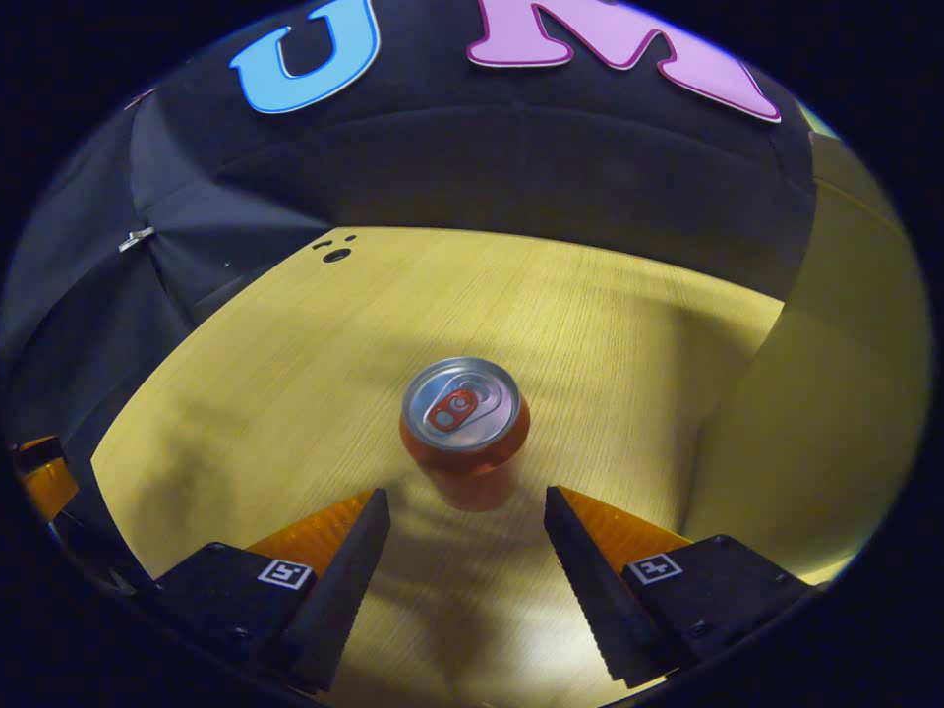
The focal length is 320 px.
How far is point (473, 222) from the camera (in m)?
0.481
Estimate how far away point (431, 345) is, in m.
0.325
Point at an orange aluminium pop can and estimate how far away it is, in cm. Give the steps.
Position in the image: (463, 411)
Edge pixels: (401, 418), (521, 446)
Apparent span = √((521 - 401)² + (446 - 418)²) = 123 px
Actual span ≈ 5.3 cm
Distance from the camera = focal length · actual span / apparent span = 320 · 5.3 / 123 = 13.8 cm
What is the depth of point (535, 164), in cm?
32.4
